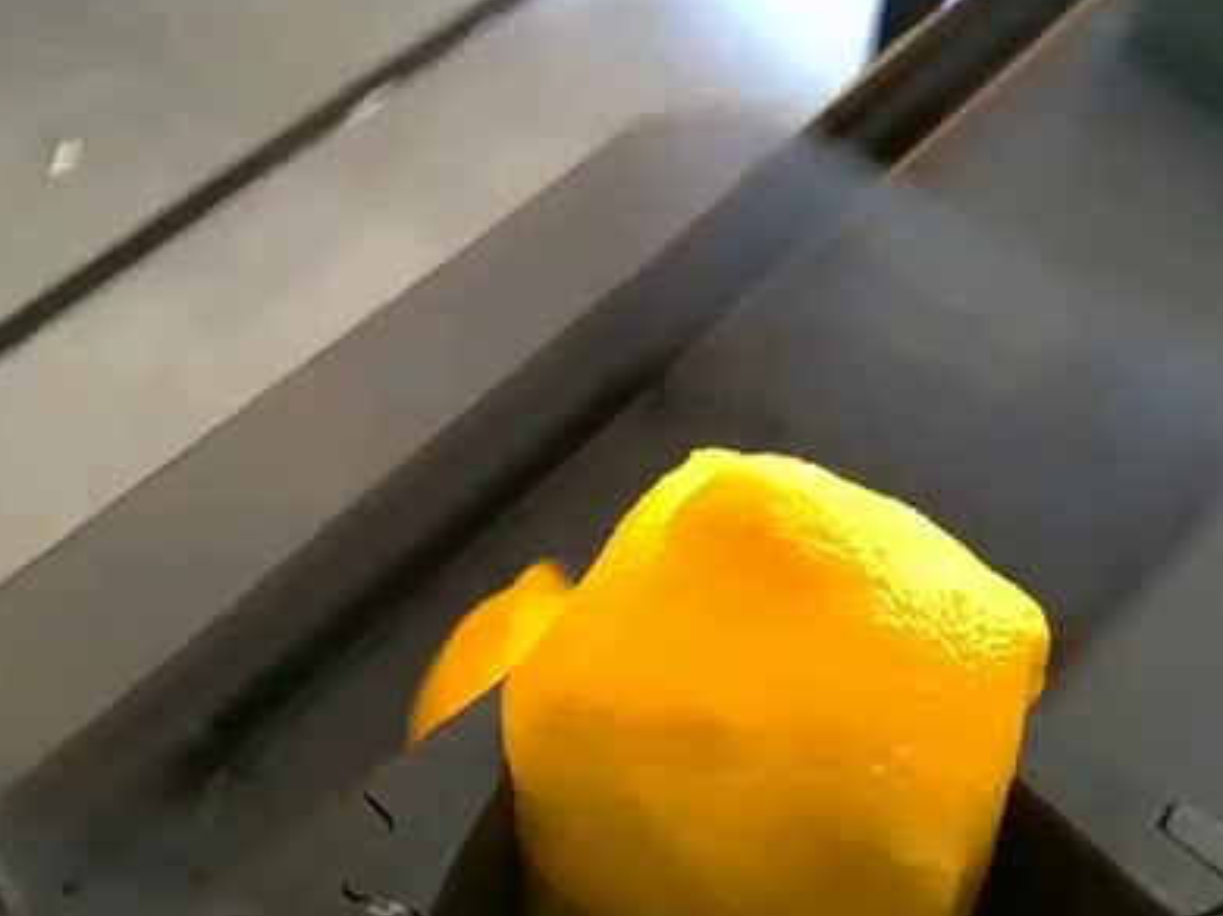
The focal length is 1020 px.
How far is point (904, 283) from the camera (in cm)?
30.8
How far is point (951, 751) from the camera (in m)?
0.073
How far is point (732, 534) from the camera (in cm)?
7.6
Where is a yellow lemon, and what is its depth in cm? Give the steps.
Pixel: (769, 694)
Edges: (502, 695), (989, 850)
Apparent span = sqrt((989 - 502)^2 + (850 - 695)^2) = 511 px
Real span: about 3.8 cm
Distance from the camera = focal length * real span / apparent span = 1020 * 3.8 / 511 = 7.6 cm
